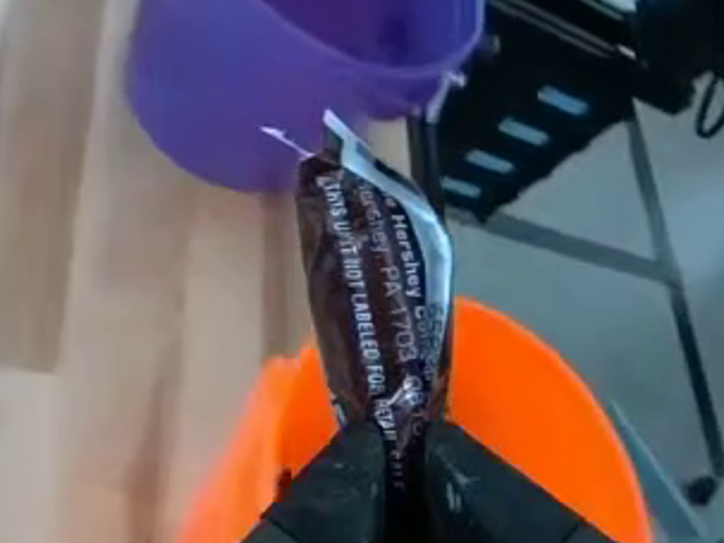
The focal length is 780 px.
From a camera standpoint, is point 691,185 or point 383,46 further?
point 691,185

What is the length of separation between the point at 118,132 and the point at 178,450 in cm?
15.3

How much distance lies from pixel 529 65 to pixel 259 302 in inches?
13.45

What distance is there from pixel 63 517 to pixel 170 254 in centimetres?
12.5

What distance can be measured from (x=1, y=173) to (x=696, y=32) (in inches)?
20.41

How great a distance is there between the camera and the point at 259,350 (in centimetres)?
35.1

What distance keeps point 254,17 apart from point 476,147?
41.0 centimetres

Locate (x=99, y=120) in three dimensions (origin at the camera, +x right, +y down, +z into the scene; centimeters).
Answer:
(-12.2, -6.9, 35.9)

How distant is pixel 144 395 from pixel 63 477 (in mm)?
47

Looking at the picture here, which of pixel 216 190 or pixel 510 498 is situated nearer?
pixel 510 498

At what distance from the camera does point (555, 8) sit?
2.008 feet

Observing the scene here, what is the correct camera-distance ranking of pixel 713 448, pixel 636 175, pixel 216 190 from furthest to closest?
pixel 636 175, pixel 713 448, pixel 216 190

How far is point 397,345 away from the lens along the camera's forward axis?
0.355 ft

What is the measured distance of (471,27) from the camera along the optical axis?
34.2 centimetres

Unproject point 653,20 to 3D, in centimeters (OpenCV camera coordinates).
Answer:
(23.0, -19.8, 63.4)

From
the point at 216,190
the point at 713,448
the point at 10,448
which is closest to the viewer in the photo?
the point at 10,448

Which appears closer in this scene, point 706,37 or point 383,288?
point 383,288

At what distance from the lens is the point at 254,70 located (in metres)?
0.306

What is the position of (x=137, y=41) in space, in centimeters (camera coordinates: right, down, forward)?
(-10.2, -10.4, 35.5)

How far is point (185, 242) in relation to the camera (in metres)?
0.356

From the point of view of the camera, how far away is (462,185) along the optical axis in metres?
0.719

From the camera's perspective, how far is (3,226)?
31.1cm

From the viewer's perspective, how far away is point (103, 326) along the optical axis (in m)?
0.315
